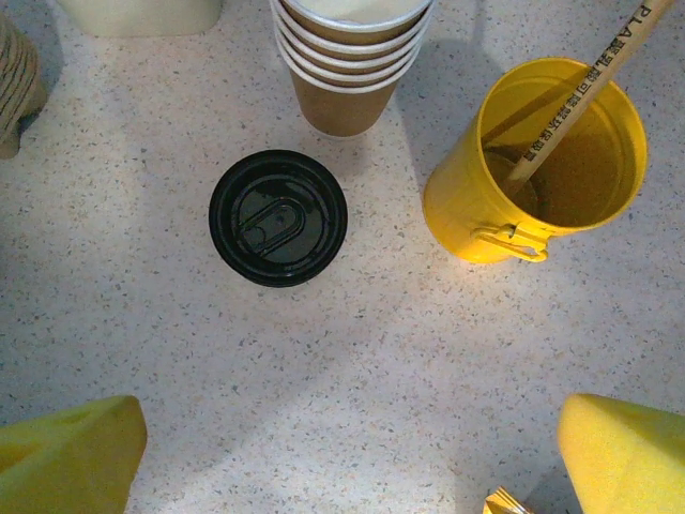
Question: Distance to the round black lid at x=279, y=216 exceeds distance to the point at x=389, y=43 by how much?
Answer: 3.3 inches

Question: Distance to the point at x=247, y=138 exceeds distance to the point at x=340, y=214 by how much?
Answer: 1.8 inches

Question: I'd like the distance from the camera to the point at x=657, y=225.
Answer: 13.1 inches

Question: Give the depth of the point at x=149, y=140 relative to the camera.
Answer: 12.6 inches

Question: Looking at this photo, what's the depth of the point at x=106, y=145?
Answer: 12.5 inches

